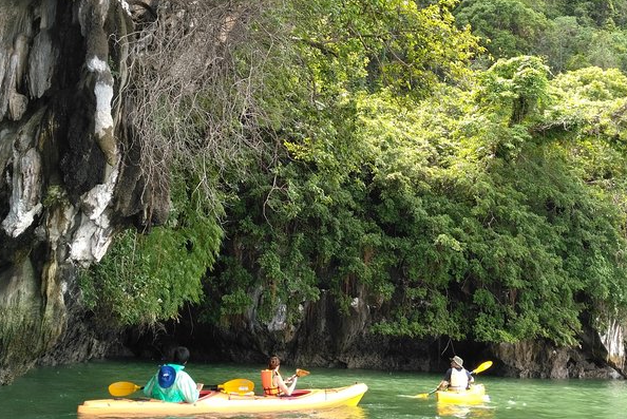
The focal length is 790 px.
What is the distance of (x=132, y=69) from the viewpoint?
8620 millimetres

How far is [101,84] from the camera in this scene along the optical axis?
8208 millimetres

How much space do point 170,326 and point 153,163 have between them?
37.8 feet

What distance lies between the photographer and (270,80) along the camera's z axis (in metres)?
10.3

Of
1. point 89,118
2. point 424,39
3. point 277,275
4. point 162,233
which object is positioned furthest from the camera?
point 277,275

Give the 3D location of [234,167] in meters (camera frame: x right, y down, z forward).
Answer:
(-1.28, -0.69, 12.92)

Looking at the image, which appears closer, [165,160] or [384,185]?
[165,160]

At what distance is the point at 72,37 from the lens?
8.48 metres

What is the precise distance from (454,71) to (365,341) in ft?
33.2

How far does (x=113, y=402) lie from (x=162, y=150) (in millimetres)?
3100

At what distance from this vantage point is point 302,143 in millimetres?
14477

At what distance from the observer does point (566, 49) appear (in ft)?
123

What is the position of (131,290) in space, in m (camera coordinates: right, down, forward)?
(-2.99, 1.34, 13.06)

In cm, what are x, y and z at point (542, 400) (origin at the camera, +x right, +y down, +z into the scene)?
(399, 334, 1374)

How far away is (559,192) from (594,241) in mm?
1480

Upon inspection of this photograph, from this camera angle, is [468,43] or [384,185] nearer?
[468,43]

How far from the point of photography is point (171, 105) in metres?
8.49

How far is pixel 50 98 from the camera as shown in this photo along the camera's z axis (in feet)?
28.2

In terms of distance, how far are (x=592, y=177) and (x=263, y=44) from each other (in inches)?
606

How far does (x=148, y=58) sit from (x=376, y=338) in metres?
12.2

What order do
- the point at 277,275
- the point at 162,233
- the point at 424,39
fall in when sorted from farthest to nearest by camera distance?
the point at 277,275
the point at 162,233
the point at 424,39

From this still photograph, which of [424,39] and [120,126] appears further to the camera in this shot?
[424,39]

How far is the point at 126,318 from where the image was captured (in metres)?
13.2
